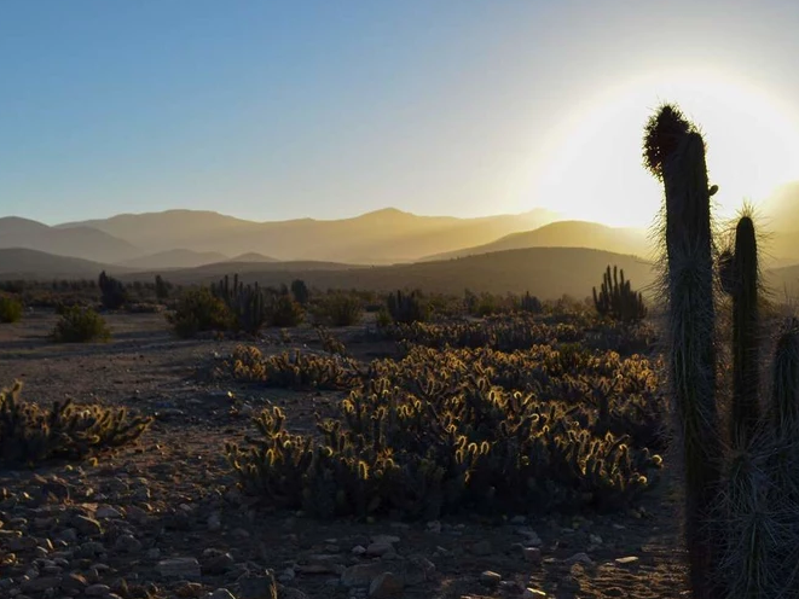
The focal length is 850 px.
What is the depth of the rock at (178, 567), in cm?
495.7
